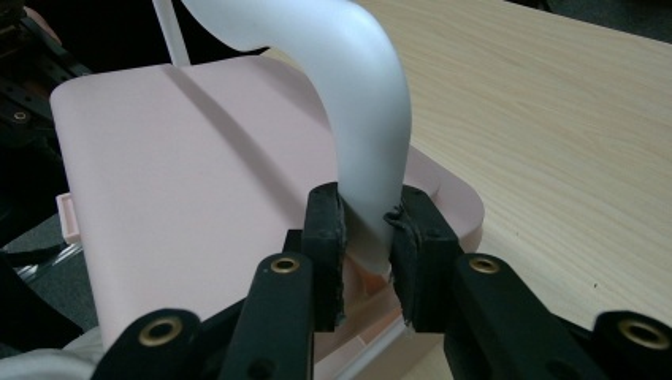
(1) Give me the direct distance from pixel column 620, row 265 to pixel column 170, row 254. I need it in cm. Round it. Use a full sentence.
Solution: The real-world distance between pixel column 620, row 265 and pixel column 170, row 254 is approximately 31 cm.
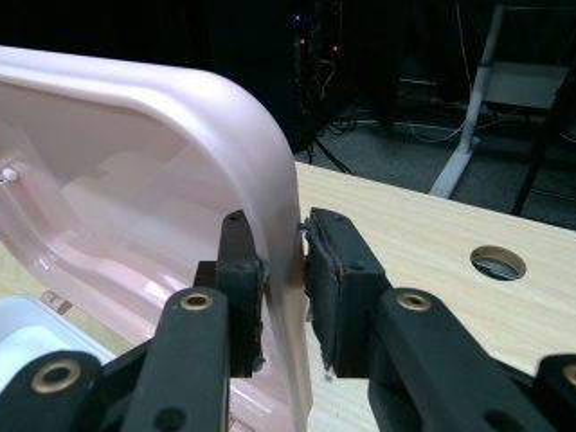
(2) Give me the direct distance from pixel column 472, row 164 to pixel column 236, row 44. I need it in cm. Round it. Use a full sentence.
Solution: The real-world distance between pixel column 472, row 164 and pixel column 236, row 44 is approximately 108 cm.
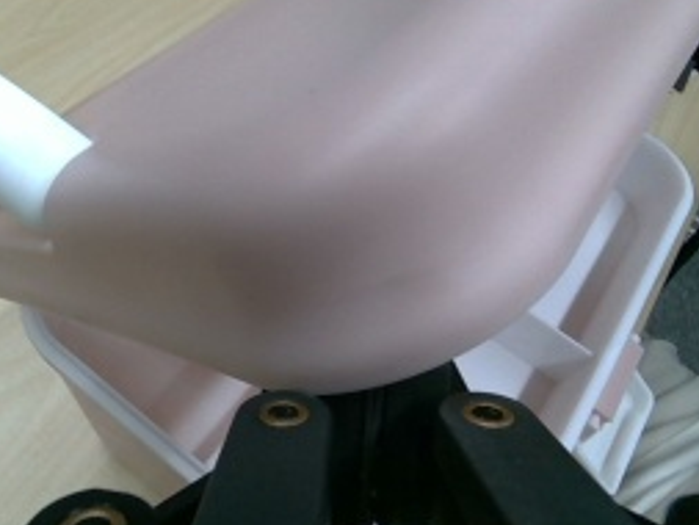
(3) Give me the direct distance from pixel column 280, row 484 to pixel column 103, row 20. I need it in cm. Round it. Use a full sentence.
Solution: The real-world distance between pixel column 280, row 484 and pixel column 103, row 20 is approximately 44 cm.
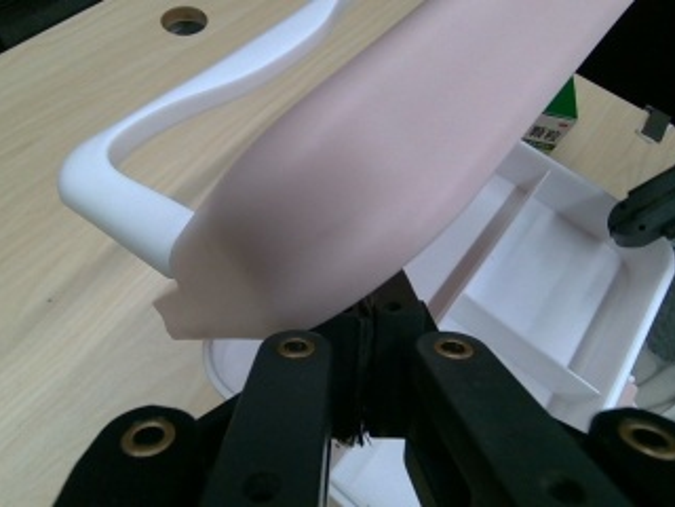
(4) Give me the direct distance from pixel column 114, row 106 to pixel column 306, row 360. I need it in cm. Round it. Use a full sentence.
Solution: The real-world distance between pixel column 114, row 106 and pixel column 306, row 360 is approximately 43 cm.
